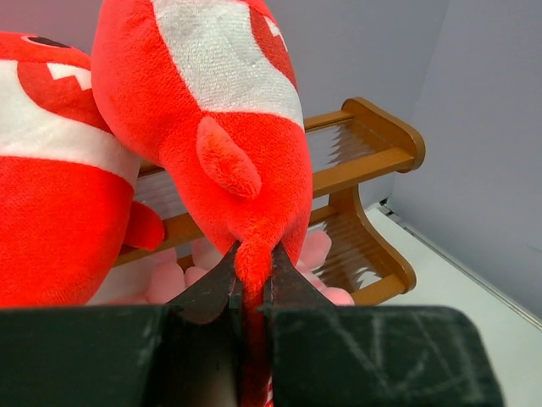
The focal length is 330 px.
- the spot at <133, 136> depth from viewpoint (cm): 16
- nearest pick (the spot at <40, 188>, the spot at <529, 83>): spot at <40, 188>
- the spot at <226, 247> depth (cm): 14
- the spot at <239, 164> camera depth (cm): 13
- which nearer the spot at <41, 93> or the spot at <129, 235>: spot at <41, 93>
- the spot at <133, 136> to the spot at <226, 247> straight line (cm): 7
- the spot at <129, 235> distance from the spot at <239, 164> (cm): 10
